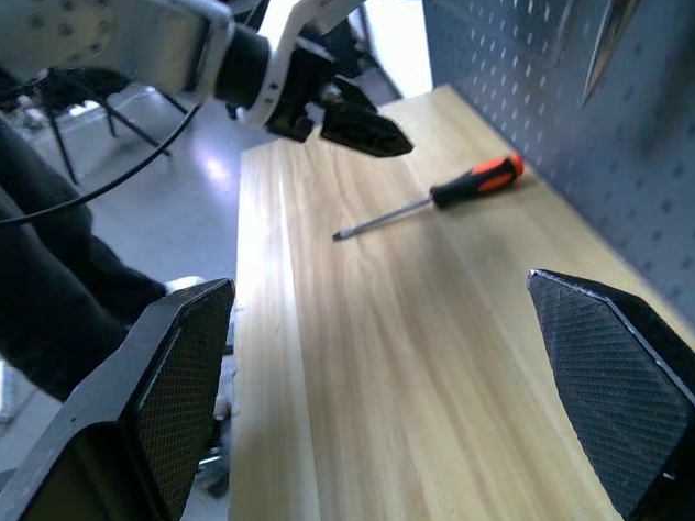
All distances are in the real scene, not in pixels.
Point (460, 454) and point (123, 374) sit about 21.9 centimeters from each other.
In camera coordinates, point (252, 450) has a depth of 27.3 centimeters.
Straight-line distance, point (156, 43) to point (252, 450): 24.9 centimeters.
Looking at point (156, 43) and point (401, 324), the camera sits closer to point (156, 43).
